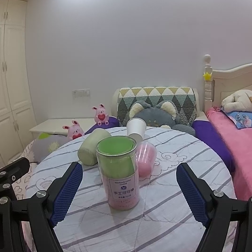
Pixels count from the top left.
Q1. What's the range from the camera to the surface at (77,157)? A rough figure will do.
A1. about 44 centimeters

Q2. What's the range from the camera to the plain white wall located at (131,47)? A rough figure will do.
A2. about 120 centimeters

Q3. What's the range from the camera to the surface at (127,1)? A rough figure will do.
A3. about 101 centimeters

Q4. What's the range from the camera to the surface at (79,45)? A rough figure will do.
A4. about 132 centimeters

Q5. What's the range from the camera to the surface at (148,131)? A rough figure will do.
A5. about 57 centimeters

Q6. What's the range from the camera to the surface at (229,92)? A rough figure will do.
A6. about 105 centimeters

